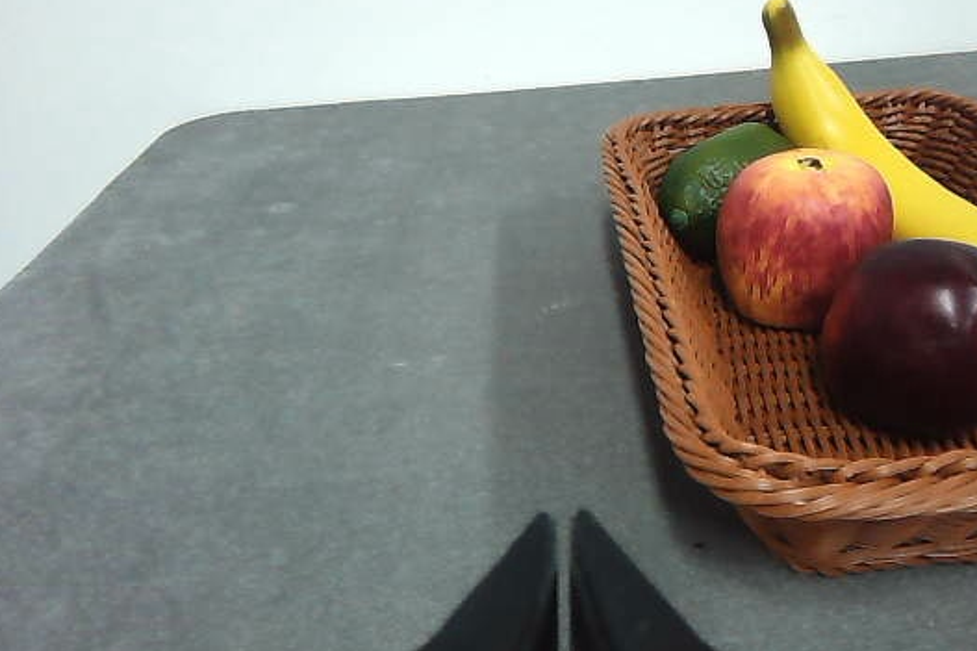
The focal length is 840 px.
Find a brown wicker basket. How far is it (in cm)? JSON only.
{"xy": [773, 427], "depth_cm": 30.3}
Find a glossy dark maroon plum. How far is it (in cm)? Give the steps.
Pixel: (922, 332)
Edge pixels: (906, 436), (931, 239)
Size in the image = sqrt((931 - 906)^2 + (436 - 239)^2) = 199 px
Actual size ≈ 6.6 cm
Depth = focal length * actual size / size in the image = 840 * 6.6 / 199 = 27.9 cm
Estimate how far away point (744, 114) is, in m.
0.440
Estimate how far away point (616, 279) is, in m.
0.423
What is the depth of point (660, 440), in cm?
31.6
